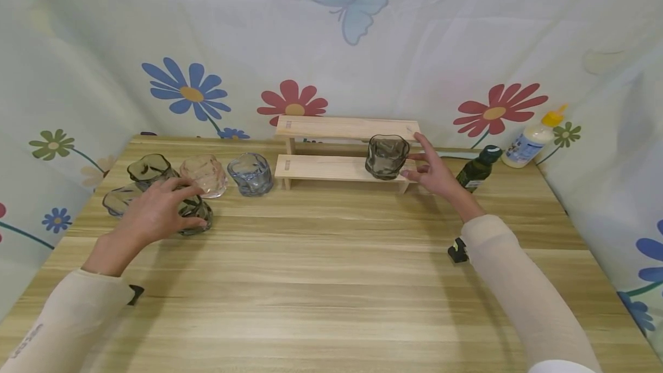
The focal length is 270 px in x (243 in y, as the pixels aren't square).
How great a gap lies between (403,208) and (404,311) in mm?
220

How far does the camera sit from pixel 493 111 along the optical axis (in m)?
0.572

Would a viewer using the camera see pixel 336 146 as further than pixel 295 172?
Yes

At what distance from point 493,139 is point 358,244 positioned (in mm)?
440

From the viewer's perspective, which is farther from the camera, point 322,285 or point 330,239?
point 330,239

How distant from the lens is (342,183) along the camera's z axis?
58.8 centimetres

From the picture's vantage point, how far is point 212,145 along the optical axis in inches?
26.54

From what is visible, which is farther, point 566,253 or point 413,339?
point 566,253

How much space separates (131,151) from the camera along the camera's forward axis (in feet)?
2.079

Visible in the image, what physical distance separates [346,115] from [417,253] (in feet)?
1.173

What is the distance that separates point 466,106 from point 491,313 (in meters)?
0.438

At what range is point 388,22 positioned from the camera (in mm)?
430

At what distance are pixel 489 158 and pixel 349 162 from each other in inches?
10.31

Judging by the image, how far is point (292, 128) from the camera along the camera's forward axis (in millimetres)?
545

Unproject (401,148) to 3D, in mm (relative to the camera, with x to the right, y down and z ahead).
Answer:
(139, -83, 528)

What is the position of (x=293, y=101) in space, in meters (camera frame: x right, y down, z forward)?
(-0.079, -0.197, 0.560)

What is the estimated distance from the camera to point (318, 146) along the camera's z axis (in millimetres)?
669

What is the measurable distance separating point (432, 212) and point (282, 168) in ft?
1.084

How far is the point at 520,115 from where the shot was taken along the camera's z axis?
582 millimetres

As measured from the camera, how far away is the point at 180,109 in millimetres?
594

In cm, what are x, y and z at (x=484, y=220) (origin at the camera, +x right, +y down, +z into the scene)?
(23.2, 5.7, 40.3)

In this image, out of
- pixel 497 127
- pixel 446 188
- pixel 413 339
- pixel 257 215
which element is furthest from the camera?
pixel 497 127

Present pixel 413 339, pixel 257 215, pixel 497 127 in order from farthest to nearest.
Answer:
1. pixel 497 127
2. pixel 257 215
3. pixel 413 339
